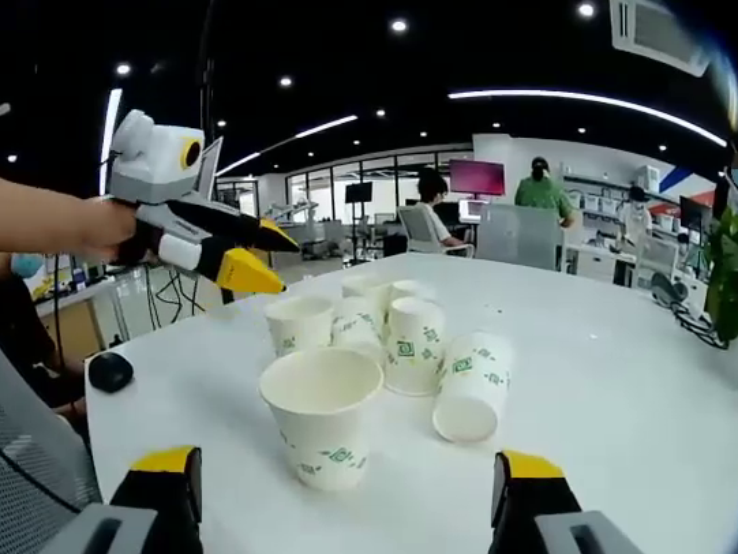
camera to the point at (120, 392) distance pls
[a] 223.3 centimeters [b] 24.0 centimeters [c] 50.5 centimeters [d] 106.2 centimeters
[b]
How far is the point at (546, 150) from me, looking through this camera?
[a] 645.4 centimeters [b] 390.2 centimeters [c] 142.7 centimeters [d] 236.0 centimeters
[b]
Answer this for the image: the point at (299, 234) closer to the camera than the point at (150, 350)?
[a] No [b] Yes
[a]
